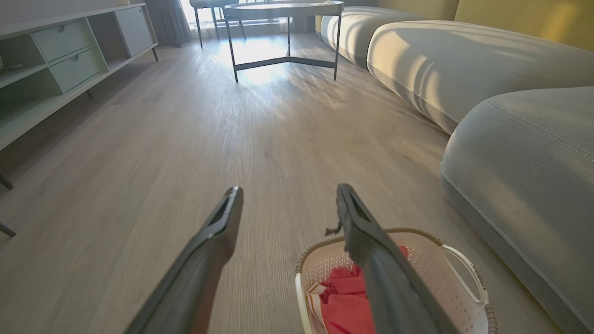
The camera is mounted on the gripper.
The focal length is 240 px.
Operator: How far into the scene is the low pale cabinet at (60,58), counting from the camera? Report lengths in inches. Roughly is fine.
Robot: 45 in.
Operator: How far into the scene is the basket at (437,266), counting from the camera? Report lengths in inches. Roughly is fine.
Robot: 18 in.
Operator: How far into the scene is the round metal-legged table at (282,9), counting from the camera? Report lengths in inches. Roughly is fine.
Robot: 56 in.
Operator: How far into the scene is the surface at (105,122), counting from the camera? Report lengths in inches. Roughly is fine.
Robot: 51 in.
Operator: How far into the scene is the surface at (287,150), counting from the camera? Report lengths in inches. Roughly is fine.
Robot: 40 in.
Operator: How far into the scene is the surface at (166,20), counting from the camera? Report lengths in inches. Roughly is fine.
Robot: 115 in.
